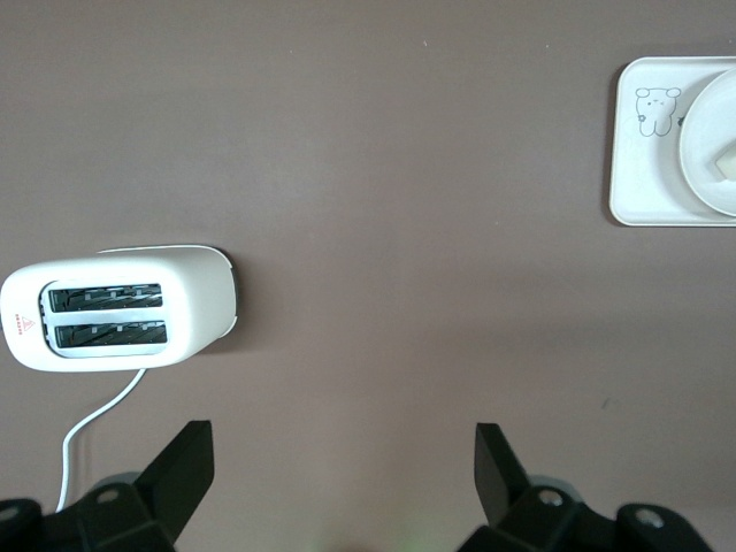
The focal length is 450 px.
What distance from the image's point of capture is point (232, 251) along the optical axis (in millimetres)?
644

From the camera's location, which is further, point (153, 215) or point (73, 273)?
point (153, 215)

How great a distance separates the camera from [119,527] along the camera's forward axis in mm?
91

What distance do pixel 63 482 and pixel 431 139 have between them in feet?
2.519

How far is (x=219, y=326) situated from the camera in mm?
586

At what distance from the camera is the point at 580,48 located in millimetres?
597

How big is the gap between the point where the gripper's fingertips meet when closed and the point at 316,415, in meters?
0.535

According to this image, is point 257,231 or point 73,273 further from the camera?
point 257,231

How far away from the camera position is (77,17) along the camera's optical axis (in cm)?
60.5

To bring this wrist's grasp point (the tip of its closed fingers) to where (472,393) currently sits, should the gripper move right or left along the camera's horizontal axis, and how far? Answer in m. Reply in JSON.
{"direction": "right", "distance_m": 0.160}

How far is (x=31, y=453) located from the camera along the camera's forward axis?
0.693 meters

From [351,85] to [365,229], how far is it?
7.77 inches

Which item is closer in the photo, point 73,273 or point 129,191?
point 73,273

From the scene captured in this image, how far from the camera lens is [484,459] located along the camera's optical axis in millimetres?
142

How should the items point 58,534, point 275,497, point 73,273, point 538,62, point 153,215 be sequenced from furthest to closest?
point 275,497 > point 153,215 > point 538,62 > point 73,273 > point 58,534

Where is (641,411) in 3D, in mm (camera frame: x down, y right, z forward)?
(195, 404, 663)

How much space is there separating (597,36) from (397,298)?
447 millimetres

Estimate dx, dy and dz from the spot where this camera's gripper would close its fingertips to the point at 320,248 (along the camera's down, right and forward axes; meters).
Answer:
(-0.108, -0.063, 0.476)

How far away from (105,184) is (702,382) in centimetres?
91.9

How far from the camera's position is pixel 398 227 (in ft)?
2.080

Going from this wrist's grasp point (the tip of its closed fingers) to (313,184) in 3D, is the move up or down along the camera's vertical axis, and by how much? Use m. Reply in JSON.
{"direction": "up", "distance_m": 0.198}

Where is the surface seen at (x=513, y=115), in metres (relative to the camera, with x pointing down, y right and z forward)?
(-0.228, 0.195, 0.610)

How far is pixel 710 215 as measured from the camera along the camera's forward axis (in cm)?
61.7

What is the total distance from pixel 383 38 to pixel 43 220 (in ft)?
1.810

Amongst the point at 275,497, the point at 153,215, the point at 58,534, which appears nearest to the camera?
the point at 58,534

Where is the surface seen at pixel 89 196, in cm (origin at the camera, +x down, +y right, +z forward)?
(-12.2, -40.7, 63.7)

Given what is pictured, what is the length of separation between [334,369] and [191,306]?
24.0 centimetres
